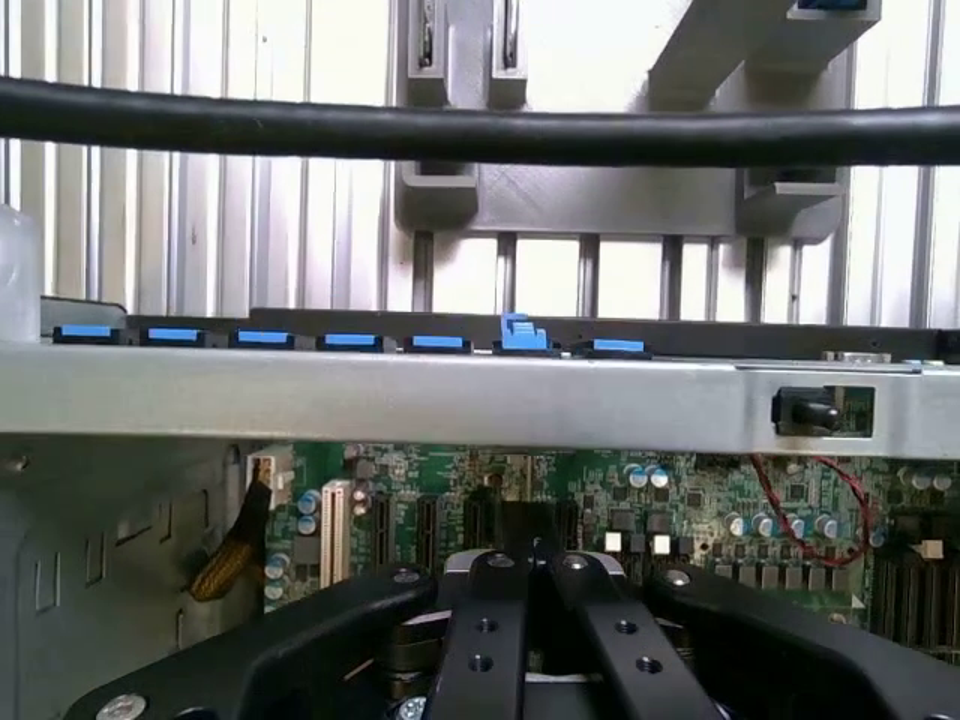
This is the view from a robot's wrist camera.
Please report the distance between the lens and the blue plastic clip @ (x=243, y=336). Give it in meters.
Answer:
~0.135 m
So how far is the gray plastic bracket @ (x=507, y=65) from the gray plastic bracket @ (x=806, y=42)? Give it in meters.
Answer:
~0.127 m
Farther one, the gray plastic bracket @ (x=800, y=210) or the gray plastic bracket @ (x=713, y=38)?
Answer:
The gray plastic bracket @ (x=800, y=210)
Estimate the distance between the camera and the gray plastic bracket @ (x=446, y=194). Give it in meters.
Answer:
~0.248 m
